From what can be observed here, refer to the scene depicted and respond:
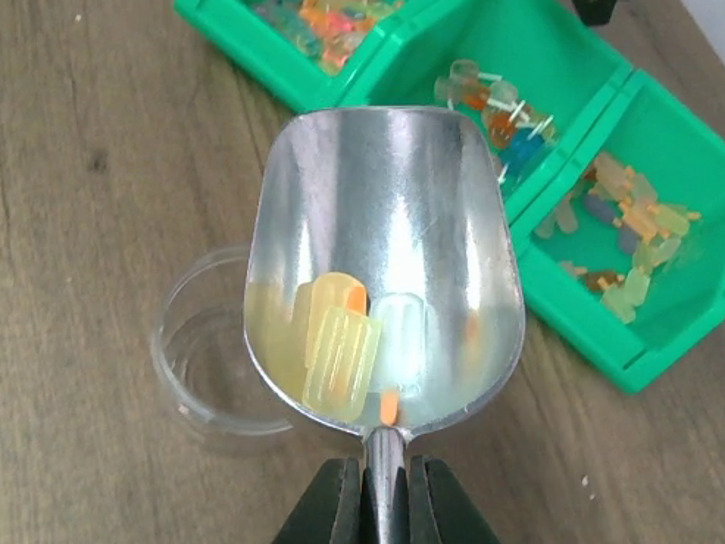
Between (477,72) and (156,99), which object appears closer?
(156,99)

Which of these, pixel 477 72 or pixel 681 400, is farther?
pixel 477 72

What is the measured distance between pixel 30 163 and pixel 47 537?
18.9cm

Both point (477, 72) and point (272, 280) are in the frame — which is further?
point (477, 72)

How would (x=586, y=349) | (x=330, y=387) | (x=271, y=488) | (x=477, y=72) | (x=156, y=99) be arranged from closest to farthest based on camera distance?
(x=330, y=387) < (x=271, y=488) < (x=586, y=349) < (x=156, y=99) < (x=477, y=72)

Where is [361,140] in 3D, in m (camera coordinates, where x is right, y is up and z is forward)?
(0.000, 0.031, 0.136)

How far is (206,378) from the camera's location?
286 millimetres

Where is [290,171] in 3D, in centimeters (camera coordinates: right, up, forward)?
(-1.7, 2.4, 13.5)

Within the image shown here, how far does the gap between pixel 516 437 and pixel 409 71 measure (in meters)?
0.23

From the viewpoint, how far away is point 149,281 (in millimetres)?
300

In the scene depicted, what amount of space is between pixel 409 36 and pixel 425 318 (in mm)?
254

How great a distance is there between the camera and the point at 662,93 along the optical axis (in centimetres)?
38.4

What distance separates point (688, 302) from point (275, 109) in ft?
0.93

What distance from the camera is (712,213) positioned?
0.40m

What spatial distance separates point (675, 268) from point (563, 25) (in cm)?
18.4

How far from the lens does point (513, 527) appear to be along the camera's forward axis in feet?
0.98

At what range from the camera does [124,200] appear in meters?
0.32

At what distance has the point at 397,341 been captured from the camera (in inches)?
4.48

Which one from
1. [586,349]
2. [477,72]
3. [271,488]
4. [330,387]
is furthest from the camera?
[477,72]

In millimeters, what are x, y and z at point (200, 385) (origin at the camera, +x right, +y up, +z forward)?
(-80, -56, 283)

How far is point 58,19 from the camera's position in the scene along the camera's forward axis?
1.171 ft

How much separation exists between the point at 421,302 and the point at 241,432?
0.15 meters

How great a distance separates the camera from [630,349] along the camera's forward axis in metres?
0.33
